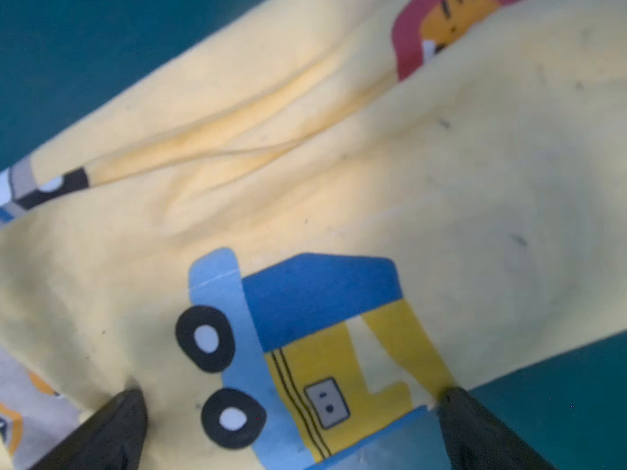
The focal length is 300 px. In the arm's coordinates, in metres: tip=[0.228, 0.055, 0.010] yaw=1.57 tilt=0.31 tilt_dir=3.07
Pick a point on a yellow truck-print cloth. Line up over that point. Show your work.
Yellow truck-print cloth: at (528, 176)
Spot straight below the gripper: (298, 377)
Gap right in the image ~ 0.063 m
Gap up in the image ~ 0.059 m
Image right, in the arm's axes = (cos(yaw), sin(yaw)) = (cos(1.57), sin(1.57)) = (0.001, 1.000)
Image up, in the arm's axes = (-sin(yaw), cos(yaw)) = (-1.000, 0.001)
Move = gap right * image right + gap up * image up = 0.063 * (0.001, 1.000) + 0.059 * (-1.000, 0.001) = (-0.059, 0.063) m
New position = tip + move = (0.228, 0.055) + (-0.059, 0.063) = (0.169, 0.118) m
Length of the move = sqrt((-0.059)**2 + 0.063**2) = 0.086 m
Already lined up (within 0.02 m)? 0.086 >= 0.02, so no
